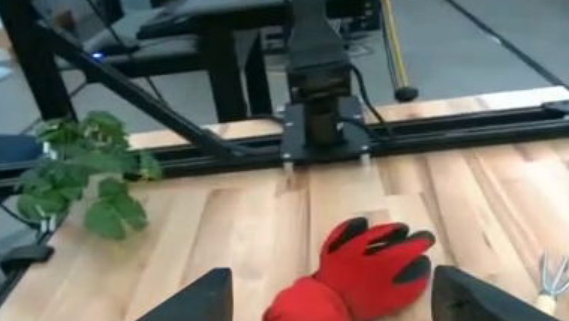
Q1. So how much further back is the point at (470, 27) than the glove at (342, 299), then in cm? Round it. Spell it out.
A1. Three hundred eighty-five centimetres.

Q2. So how much further back is the point at (372, 69) than the point at (360, 120), then in cm? Round it. Spell it out.
A2. Two hundred sixty-eight centimetres.

Q3. So how much further back is the point at (150, 33) than the point at (270, 134), then in cm? Round it. Spell it out.
A3. Forty-four centimetres.

Q4. Give an estimate of the distance between the glove at (342, 299) and the point at (288, 191). [cm] Round it. Spell it out.
A4. Twenty-six centimetres.

Q5. Distance from camera to the point at (5, 9): does it exceed 100 centimetres?
A5. No.

Q6. Tell me how far it is between the point at (470, 27) and the point at (5, 9). [cm] Round it. Spell it out.
A6. Four hundred twenty-three centimetres.

Q7. Could you work out the distance between the point at (270, 134) and the point at (372, 69) in cm? Round it. Spell it out.
A7. Two hundred seventy-three centimetres.

